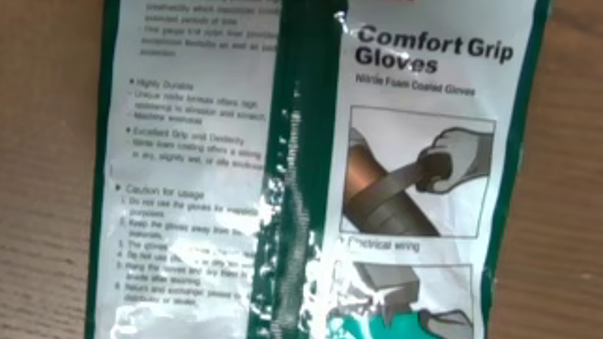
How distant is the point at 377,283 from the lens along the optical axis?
19.7 centimetres

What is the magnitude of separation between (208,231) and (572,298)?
0.13m

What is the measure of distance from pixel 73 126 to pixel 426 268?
122 mm

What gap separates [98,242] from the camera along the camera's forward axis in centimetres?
18.8

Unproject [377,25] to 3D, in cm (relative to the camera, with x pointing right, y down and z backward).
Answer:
(2.2, -4.3, -18.9)

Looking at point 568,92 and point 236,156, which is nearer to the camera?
point 236,156

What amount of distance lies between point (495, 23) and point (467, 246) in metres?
0.07

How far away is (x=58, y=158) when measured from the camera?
0.19 metres

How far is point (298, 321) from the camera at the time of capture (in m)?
0.20

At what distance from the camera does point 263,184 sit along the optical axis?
0.19m

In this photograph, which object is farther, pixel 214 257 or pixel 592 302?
pixel 592 302

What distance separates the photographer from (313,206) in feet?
0.62

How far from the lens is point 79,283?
0.20m

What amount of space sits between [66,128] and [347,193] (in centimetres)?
9.3

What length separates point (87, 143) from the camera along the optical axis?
193 millimetres

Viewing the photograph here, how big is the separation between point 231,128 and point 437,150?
0.07m

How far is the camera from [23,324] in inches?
7.65

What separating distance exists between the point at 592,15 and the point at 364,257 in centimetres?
10.9

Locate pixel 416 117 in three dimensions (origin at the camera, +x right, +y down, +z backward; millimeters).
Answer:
(34, -16, -196)

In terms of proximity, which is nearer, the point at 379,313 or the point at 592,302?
the point at 379,313

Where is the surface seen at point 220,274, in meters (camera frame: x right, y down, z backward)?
(-0.026, 0.033, -0.191)
